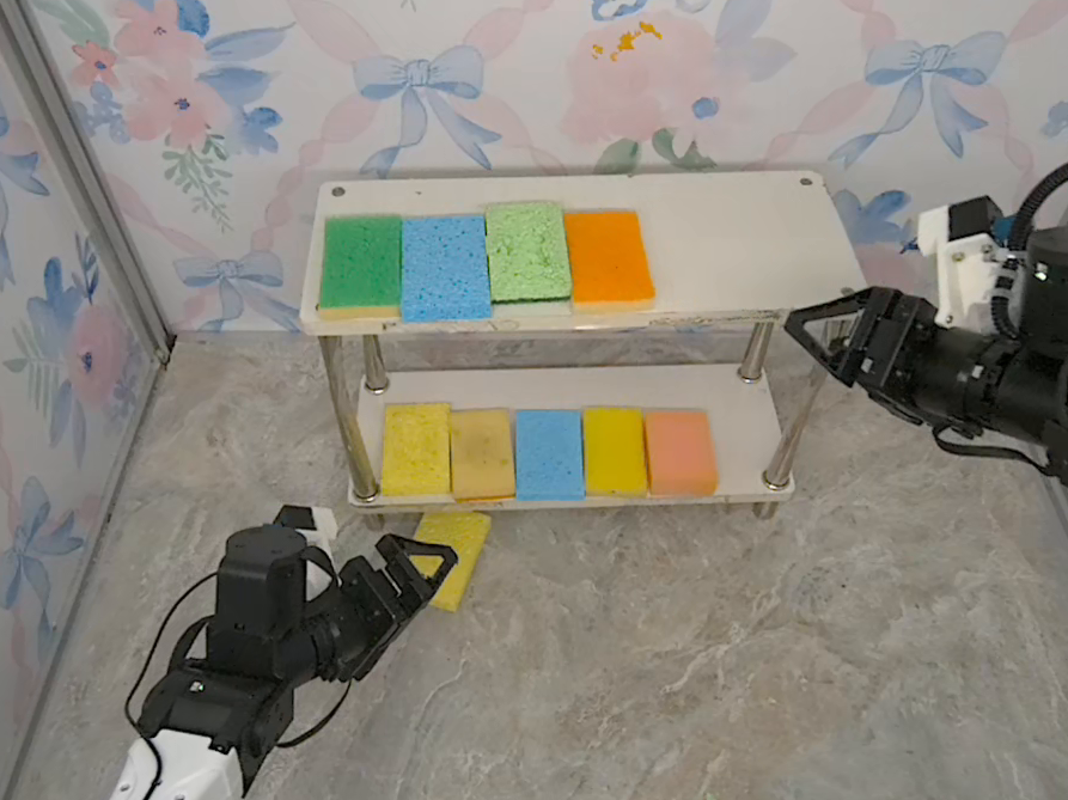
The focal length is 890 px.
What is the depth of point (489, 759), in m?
0.873
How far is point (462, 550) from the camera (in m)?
1.004
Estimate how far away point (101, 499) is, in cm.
112.2
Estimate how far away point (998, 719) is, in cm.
90.0
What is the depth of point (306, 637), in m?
0.672
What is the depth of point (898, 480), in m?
1.089
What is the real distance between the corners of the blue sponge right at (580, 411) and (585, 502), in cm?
11.7
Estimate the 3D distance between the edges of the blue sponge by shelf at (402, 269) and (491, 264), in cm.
7.7
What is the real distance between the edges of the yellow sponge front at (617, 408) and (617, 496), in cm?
11.1
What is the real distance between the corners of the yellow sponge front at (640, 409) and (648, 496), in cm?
10.9
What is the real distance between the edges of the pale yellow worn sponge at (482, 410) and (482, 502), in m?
0.113
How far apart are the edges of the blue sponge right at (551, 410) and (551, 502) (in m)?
0.117
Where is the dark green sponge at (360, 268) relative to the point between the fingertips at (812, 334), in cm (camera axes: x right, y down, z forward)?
-35.7, -6.8, 10.7
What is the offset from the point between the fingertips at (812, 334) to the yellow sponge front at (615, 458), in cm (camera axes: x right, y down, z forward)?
-11.7, 10.3, 33.8
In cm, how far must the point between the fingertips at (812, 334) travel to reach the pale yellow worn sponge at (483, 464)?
43.5
